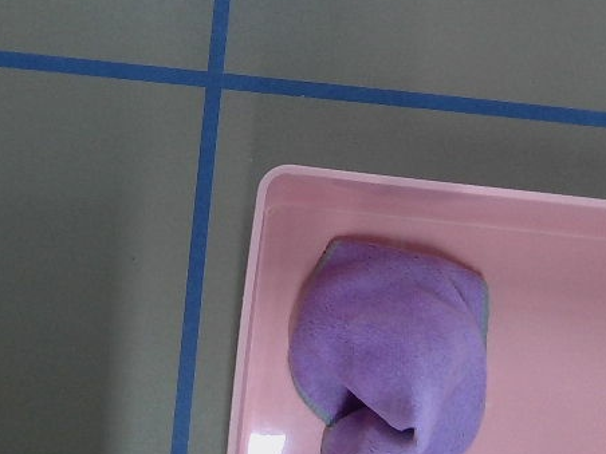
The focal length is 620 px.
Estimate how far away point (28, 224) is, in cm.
38.6
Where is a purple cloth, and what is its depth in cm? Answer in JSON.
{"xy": [389, 334], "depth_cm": 32.2}
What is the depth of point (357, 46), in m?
0.398
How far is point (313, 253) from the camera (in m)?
0.389
